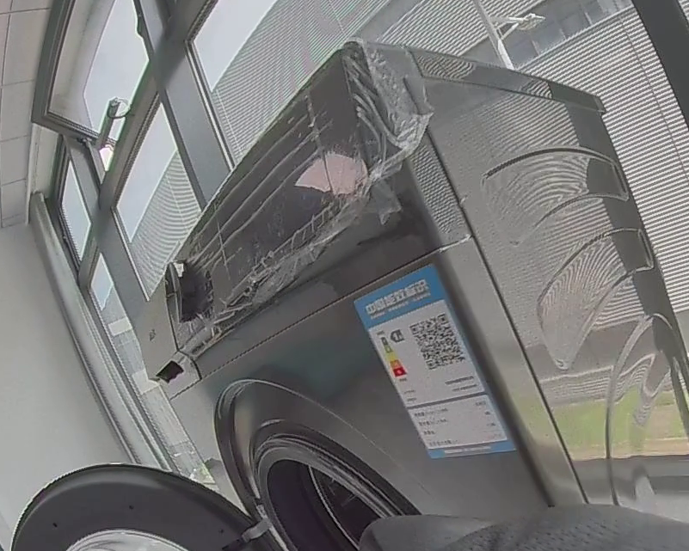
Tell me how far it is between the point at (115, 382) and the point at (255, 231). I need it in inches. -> It's about 155.2in.
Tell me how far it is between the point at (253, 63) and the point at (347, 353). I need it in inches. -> It's about 61.0in.
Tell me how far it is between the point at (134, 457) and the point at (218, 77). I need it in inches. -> It's about 127.0in.
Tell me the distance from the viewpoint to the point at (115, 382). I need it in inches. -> That's 144.8in.
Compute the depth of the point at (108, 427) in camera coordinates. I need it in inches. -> Somewhere near 144.5in.
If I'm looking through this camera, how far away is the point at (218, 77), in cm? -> Depth: 175.1cm.
